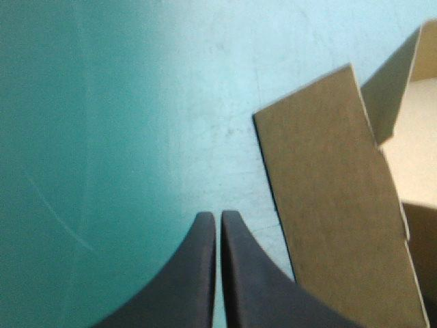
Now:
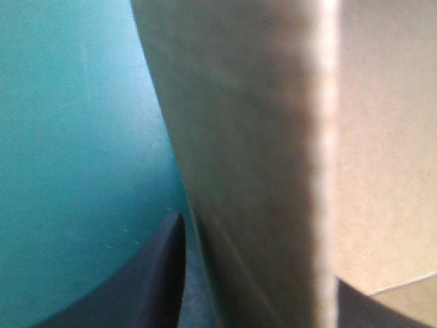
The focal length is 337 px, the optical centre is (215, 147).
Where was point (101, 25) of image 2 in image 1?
[272, 72]
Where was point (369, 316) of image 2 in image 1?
on the gripper
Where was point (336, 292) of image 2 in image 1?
on the gripper
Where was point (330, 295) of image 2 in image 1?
on the gripper
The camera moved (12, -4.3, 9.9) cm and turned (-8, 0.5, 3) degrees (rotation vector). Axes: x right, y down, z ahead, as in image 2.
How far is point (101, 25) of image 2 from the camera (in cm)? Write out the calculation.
Match in image 1: (272, 72)
Lens distortion: small
Without the rotation = (272, 72) rotated by (8, -0.5, -3) degrees = (266, 18)
Shift in x = 266 − 101 = 165 px
Pixels from centre = 266 − 215 = 51 px
Depth = (focal length × move right − pixels from centre × move ahead) ÷ shift = (337 × 12 − 51 × 9.9) ÷ 165 = (4044 − 504.9) ÷ 165 = 3539.1 ÷ 165 = 21.4 cm
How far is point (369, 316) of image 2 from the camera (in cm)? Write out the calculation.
Match in image 1: it moves with the camera, so can't triangulate
Estimated depth ≈ 6.0 cm
